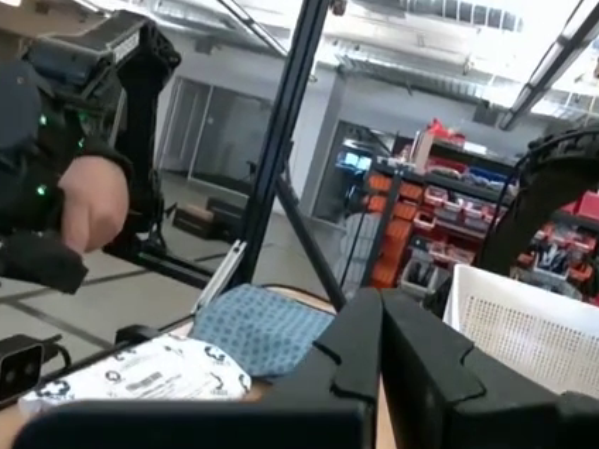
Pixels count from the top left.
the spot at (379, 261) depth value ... 2.35 m
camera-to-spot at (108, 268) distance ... 2.85 m
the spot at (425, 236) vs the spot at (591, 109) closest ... the spot at (425, 236)
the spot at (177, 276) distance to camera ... 0.81 m
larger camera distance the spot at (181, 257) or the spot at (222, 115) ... the spot at (222, 115)
